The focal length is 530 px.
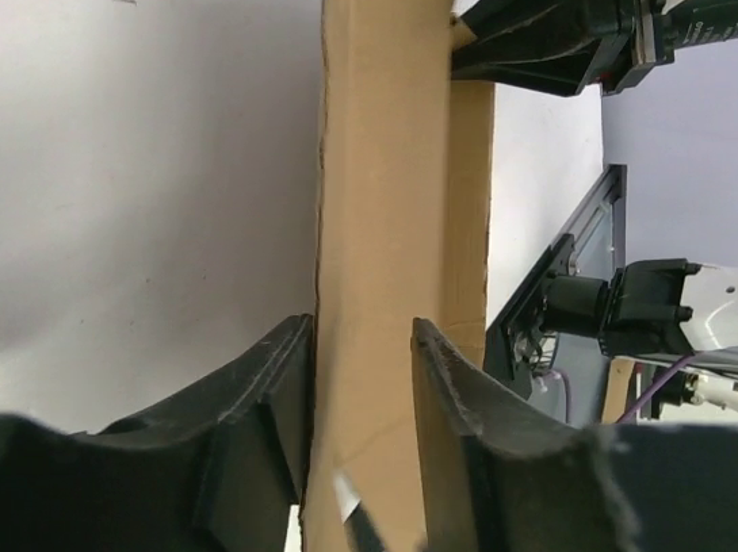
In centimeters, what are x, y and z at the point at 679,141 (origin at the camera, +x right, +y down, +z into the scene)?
(40.4, -17.5, 67.4)

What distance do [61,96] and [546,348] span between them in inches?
20.96

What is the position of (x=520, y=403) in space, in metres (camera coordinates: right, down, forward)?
(0.024, 0.021, 0.085)

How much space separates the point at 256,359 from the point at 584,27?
0.18 metres

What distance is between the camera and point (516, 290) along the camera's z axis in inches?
20.40

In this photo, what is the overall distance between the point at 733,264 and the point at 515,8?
2.125ft

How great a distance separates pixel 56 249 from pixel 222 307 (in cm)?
7.5

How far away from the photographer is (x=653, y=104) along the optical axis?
66.9 cm

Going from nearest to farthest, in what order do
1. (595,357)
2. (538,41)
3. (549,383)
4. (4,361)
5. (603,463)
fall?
(603,463)
(4,361)
(538,41)
(549,383)
(595,357)

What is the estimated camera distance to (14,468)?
0.119ft

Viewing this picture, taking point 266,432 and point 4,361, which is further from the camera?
point 4,361

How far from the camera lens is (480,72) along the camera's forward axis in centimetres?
27.8

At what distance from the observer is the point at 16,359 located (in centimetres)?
17.6

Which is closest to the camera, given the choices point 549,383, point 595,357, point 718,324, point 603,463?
point 603,463

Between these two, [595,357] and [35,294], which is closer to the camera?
[35,294]

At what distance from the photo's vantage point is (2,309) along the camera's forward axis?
0.559ft

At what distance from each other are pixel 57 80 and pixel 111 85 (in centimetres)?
1.8

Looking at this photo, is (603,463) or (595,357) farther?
(595,357)

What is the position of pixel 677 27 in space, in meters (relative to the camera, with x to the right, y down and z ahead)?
(0.126, -0.102, 0.210)

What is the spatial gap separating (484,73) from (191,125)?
15.7 centimetres

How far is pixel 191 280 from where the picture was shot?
22.5 centimetres

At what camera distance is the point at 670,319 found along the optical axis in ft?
1.48

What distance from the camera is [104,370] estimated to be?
20.0 cm
